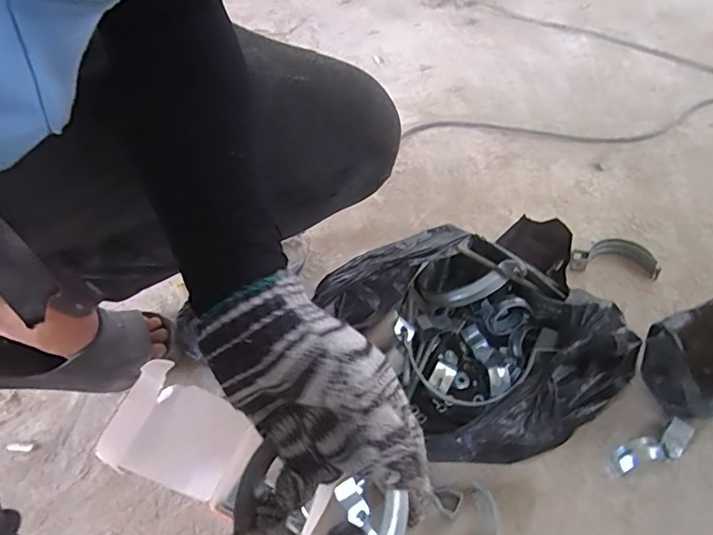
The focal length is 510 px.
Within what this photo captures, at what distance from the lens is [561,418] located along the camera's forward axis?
555mm

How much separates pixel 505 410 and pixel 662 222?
1.641ft

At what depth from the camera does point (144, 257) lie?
55.4 centimetres

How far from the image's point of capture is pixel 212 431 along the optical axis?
58.3 centimetres

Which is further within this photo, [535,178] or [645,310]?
[535,178]

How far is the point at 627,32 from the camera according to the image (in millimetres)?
1318

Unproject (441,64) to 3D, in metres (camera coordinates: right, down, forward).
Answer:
(0.216, -0.511, 1.275)

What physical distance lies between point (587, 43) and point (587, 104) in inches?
12.73

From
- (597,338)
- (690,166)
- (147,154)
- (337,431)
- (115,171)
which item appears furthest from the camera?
(690,166)

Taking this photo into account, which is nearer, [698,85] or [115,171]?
[115,171]

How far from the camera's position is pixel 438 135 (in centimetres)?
103.7

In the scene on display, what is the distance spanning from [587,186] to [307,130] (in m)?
0.606

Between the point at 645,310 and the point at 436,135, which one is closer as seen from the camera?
the point at 645,310

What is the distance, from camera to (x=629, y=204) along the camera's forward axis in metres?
0.850

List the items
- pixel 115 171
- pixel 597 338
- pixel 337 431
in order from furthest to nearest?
pixel 597 338, pixel 115 171, pixel 337 431

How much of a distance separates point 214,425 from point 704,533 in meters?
0.529

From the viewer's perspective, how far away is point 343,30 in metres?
1.484

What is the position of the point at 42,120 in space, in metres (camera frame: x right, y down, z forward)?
(-0.187, -0.088, 0.320)

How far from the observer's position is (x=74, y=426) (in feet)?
2.146

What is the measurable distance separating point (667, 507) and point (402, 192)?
61.9cm

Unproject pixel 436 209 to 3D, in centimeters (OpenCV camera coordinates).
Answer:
(13.9, -10.1, 87.9)

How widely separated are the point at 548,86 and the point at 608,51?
249mm

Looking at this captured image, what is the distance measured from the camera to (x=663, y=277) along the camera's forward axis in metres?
0.721
